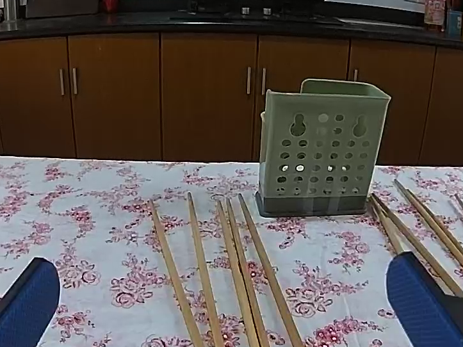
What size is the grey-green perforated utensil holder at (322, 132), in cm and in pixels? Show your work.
True size ≈ 15.3 cm
Opposite edges: (318, 214), (327, 80)
Size in pixels = sqrt((327 - 318)^2 + (214 - 80)^2) = 134 px
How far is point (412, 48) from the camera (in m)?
1.497
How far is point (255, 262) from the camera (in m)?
0.356
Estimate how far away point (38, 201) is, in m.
0.434
